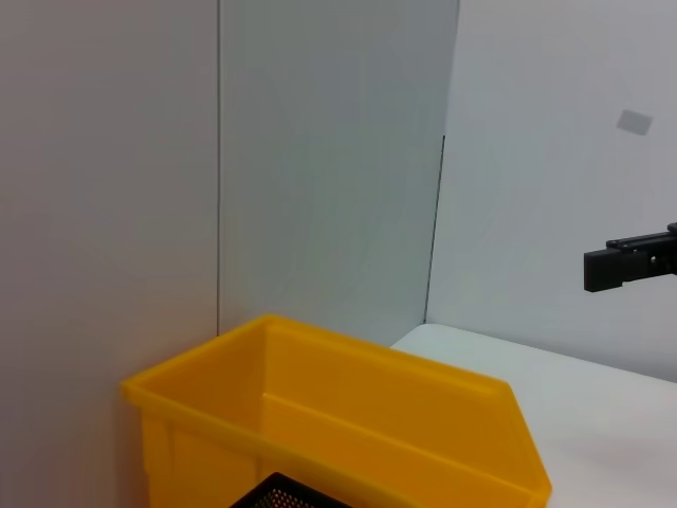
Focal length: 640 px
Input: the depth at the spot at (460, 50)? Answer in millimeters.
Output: 708
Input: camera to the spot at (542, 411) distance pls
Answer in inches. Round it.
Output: 24
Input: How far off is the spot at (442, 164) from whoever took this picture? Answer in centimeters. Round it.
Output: 75
